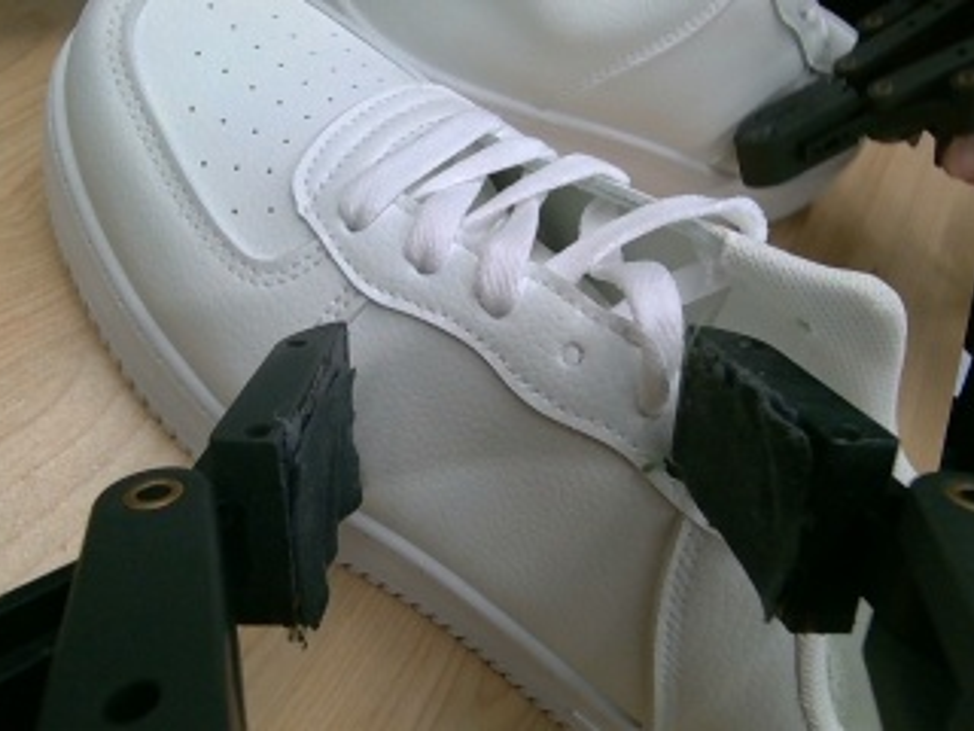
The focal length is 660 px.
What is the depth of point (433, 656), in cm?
16.8
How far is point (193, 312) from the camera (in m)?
0.137
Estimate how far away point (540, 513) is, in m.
0.126
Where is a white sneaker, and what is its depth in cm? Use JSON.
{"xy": [269, 172], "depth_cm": 13.5}
